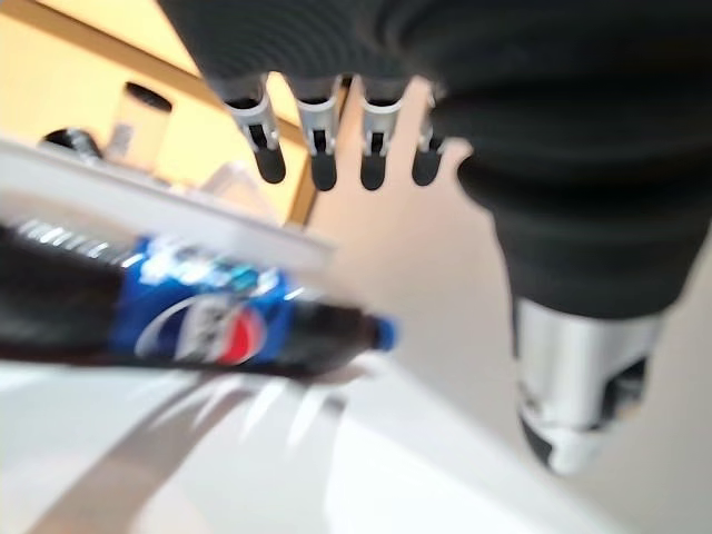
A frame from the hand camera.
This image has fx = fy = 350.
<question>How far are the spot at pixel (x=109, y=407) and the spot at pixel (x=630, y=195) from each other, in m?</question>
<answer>0.169 m</answer>
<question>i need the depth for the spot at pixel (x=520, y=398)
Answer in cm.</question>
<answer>7.0 cm</answer>
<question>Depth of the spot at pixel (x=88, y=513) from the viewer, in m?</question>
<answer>0.086 m</answer>
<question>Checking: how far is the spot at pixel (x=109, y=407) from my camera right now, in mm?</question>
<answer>134 mm</answer>
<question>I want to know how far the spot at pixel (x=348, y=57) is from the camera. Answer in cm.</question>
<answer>6.4 cm</answer>
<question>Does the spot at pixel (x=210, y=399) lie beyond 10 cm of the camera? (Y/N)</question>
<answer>Y</answer>
